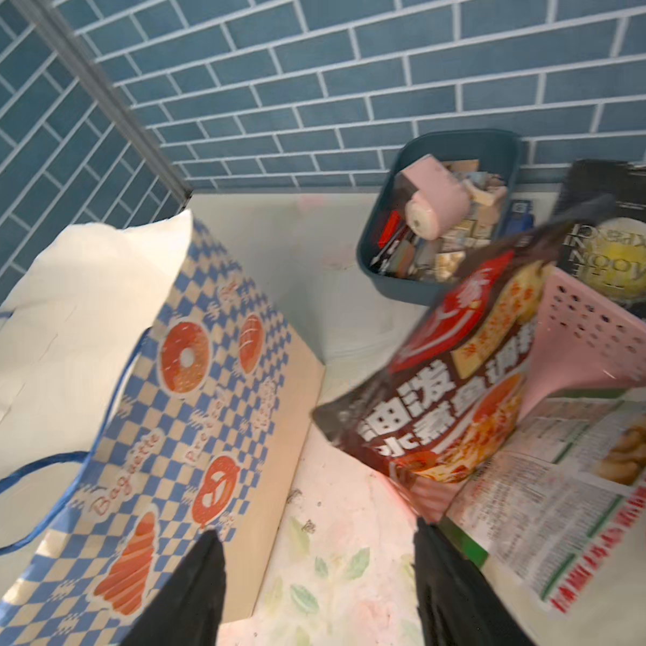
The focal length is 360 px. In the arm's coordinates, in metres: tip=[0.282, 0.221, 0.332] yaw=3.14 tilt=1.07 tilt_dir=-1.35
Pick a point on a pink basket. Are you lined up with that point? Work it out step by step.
Pink basket: at (594, 348)
Going straight down, the gripper lands at: (434, 571)
Error right in the image: about 0.188 m
Error up in the image: about 0.179 m
Image right, in the arm's axes = (cos(yaw), sin(yaw)) = (cos(3.14), sin(3.14)) = (-1.000, 0.002)
Image up, in the arm's axes = (-sin(yaw), cos(yaw)) = (-0.002, -1.000)
Move = error right * image right + error up * image up = 0.188 * (-1.000, 0.002) + 0.179 * (-0.002, -1.000) = (-0.188, -0.179) m
New position = tip + move = (0.282, 0.221) + (-0.188, -0.179) = (0.094, 0.042) m
Distance to move = sqrt((-0.188)^2 + (-0.179)^2) = 0.260 m
Lined up (within 0.02 m)? 0.260 >= 0.02, so no
